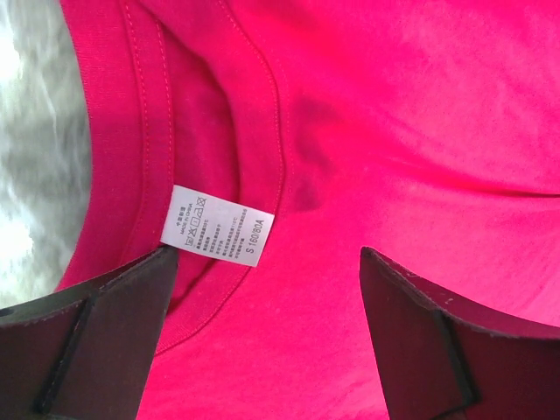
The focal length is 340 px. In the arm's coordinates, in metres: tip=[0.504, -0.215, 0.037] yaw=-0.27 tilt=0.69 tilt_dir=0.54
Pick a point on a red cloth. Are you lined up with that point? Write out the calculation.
Red cloth: at (391, 127)
Going straight down, the gripper lands at: (248, 236)
Gap right in the image: about 0.078 m
Gap up in the image: about 0.047 m
Image right, in the arm's axes = (cos(yaw), sin(yaw)) = (cos(-0.27), sin(-0.27)) = (0.964, -0.267)
Image up, in the arm's axes = (-sin(yaw), cos(yaw)) = (0.267, 0.964)
Move = gap right * image right + gap up * image up = 0.078 * (0.964, -0.267) + 0.047 * (0.267, 0.964) = (0.088, 0.024) m
New position = tip + move = (0.504, -0.215) + (0.088, 0.024) = (0.592, -0.191) m
Distance to move = sqrt(0.088^2 + 0.024^2) = 0.091 m
Lined up (within 0.02 m)? 0.091 >= 0.02, so no
